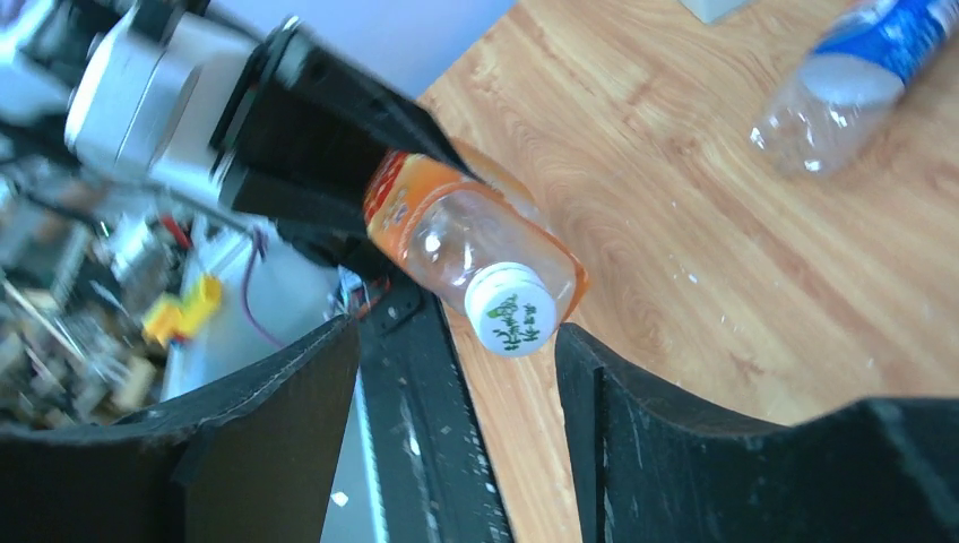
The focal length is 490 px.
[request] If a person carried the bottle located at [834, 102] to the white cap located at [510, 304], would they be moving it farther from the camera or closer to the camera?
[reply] closer
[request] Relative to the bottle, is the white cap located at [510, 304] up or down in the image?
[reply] down
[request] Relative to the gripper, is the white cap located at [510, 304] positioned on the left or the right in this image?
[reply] right
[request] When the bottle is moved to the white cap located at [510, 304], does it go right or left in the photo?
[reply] left
